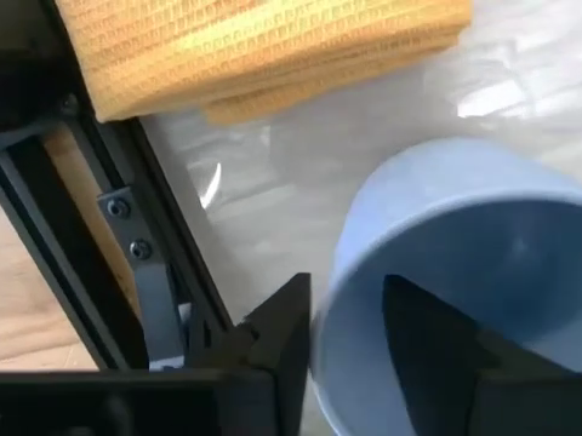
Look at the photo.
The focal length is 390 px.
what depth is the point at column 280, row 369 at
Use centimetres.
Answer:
6.0
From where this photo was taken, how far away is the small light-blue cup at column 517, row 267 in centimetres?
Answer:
14.7
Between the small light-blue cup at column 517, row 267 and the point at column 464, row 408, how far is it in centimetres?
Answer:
10.7
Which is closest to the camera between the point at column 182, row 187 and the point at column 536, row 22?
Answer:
point at column 536, row 22
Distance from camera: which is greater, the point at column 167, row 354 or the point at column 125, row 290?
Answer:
point at column 125, row 290
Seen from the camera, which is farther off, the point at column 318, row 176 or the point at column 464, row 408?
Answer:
point at column 318, row 176
